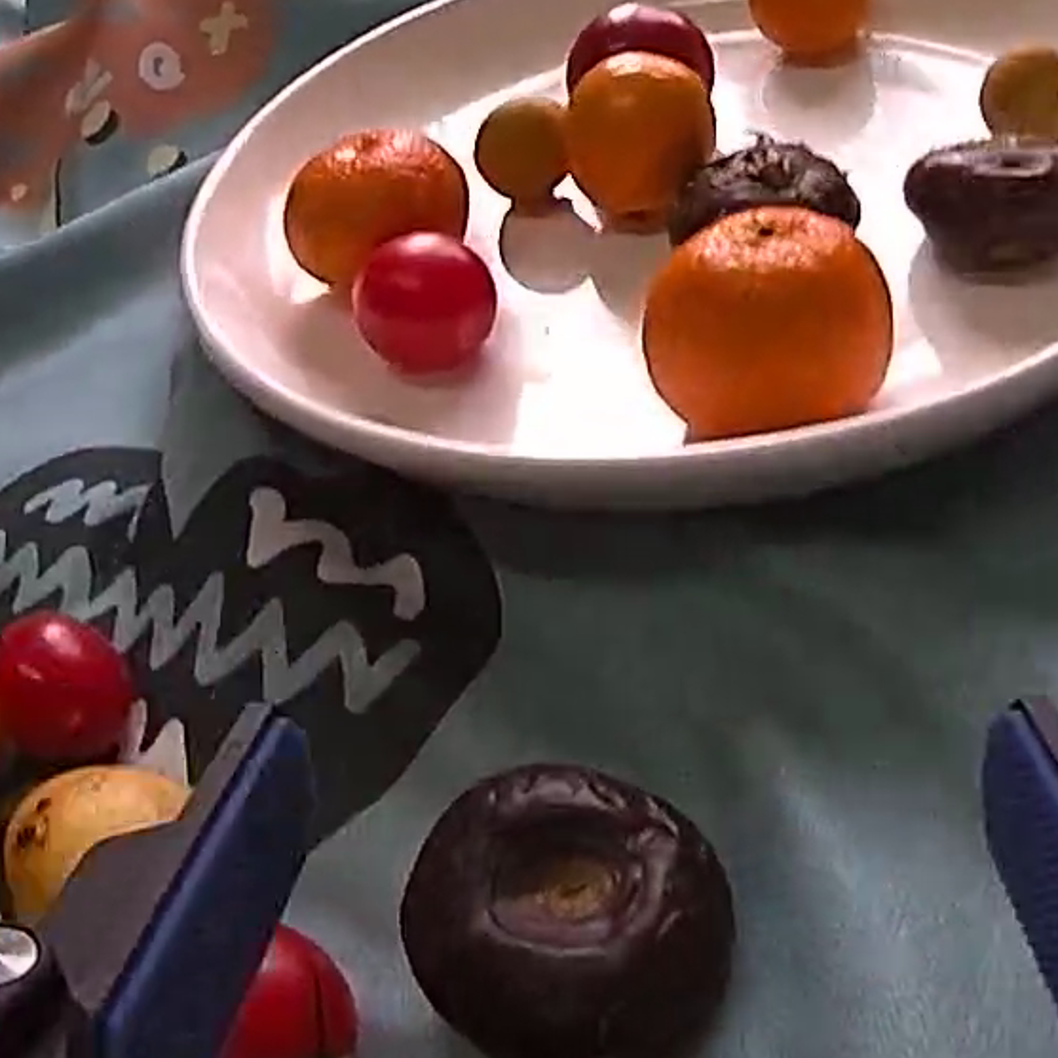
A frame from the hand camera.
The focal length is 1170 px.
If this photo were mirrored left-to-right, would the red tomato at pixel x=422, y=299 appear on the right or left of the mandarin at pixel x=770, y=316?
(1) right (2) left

(1)

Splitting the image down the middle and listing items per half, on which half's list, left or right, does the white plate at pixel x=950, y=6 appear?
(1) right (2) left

(1)

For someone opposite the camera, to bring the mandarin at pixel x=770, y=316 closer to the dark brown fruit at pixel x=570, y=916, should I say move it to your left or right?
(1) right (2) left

(1)

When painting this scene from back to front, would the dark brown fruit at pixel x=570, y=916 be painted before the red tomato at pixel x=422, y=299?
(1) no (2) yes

(1)

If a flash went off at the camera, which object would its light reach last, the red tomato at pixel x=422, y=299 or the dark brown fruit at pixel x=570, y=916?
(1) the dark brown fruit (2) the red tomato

(2)

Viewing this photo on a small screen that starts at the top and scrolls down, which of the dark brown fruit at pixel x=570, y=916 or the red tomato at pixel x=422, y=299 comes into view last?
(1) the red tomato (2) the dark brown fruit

(2)

